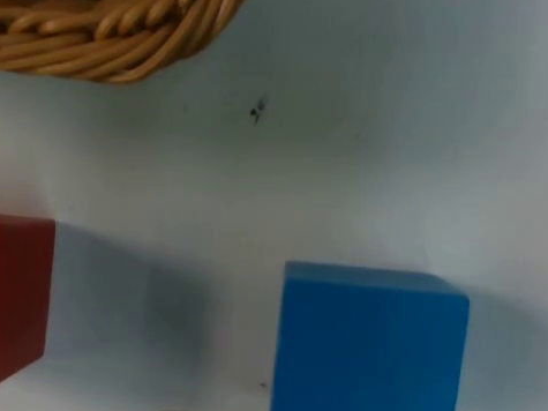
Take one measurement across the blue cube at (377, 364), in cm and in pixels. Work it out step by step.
Actual span ≈ 4.9 cm
Edges: (276, 353), (460, 374)
Span in the image = √((460 − 276)² + (374 − 353)²) = 185 px
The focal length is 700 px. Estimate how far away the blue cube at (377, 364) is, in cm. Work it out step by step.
Distance = focal length × actual span / span in the image = 700 × 4.9 / 185 = 18.5 cm
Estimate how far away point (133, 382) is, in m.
0.252
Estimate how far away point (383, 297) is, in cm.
19.1
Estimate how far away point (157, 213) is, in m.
0.245
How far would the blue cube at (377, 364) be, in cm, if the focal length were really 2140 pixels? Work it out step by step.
Distance = focal length × actual span / span in the image = 2140 × 4.9 / 185 = 56.7 cm
